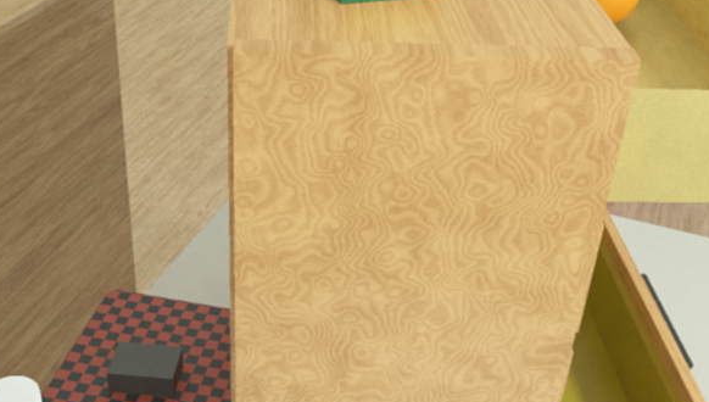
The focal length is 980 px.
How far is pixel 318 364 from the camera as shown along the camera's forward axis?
67.5 centimetres

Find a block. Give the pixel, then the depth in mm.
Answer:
[145, 369], 1111 mm

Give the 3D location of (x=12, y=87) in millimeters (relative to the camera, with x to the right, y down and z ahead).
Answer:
(-496, -165, 1411)

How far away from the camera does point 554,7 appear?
62.1 cm

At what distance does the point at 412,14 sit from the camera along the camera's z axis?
59.9cm

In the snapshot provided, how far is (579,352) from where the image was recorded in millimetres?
1028

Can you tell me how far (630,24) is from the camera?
892 millimetres

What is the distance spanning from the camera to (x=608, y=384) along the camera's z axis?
0.99 m

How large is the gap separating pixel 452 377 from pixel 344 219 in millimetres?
158

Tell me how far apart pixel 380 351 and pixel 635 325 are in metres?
0.38

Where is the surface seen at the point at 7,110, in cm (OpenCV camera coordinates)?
(-50.3, -13.2, 141.3)

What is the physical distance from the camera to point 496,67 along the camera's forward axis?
21.97 inches

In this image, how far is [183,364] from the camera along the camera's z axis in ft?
3.81
